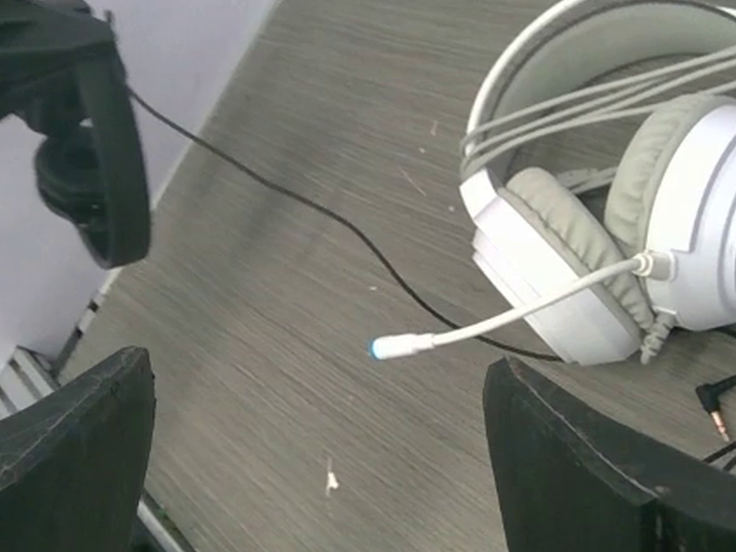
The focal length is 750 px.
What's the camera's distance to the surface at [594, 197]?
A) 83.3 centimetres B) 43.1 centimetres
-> B
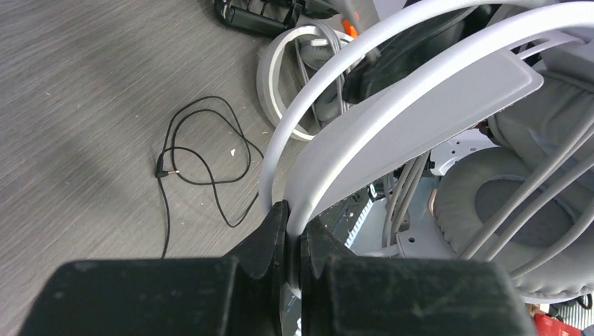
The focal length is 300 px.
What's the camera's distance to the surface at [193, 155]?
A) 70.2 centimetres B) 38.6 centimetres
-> B
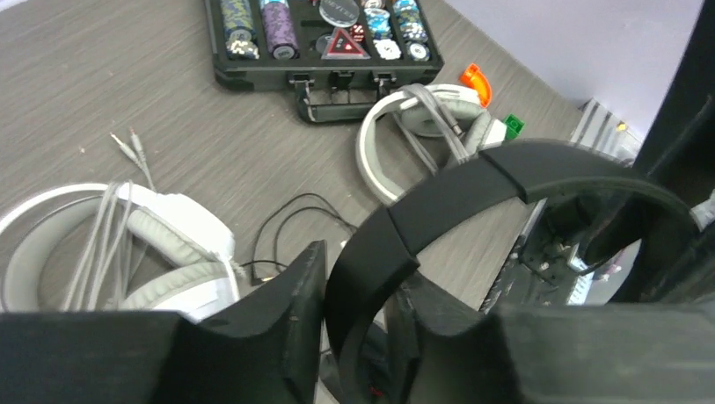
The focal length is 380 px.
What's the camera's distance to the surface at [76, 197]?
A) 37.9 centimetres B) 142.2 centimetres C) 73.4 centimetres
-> A
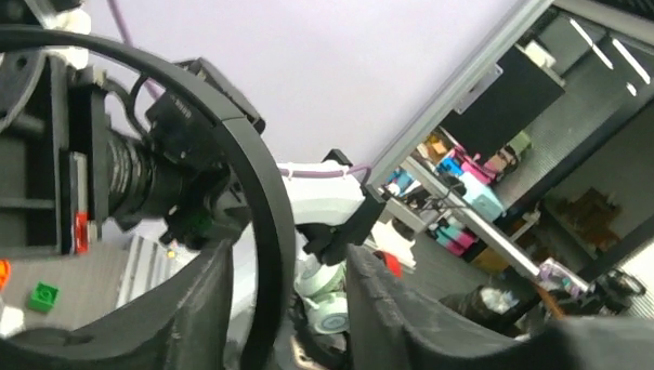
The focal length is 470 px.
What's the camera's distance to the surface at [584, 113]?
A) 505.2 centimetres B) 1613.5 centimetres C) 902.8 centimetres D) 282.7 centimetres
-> A
